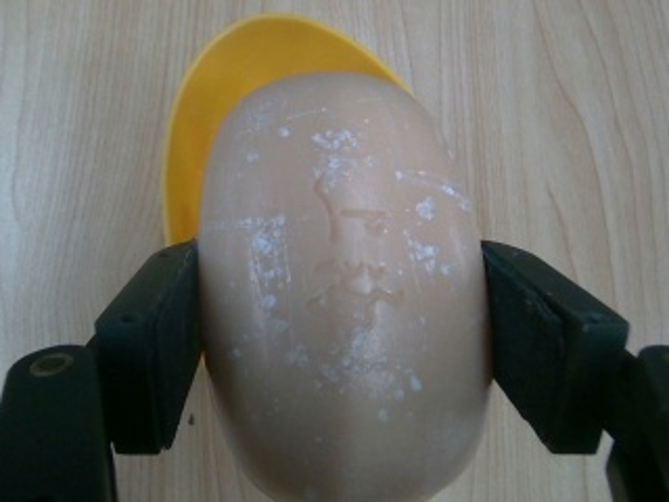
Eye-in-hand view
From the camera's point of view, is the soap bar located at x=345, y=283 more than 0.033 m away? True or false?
True

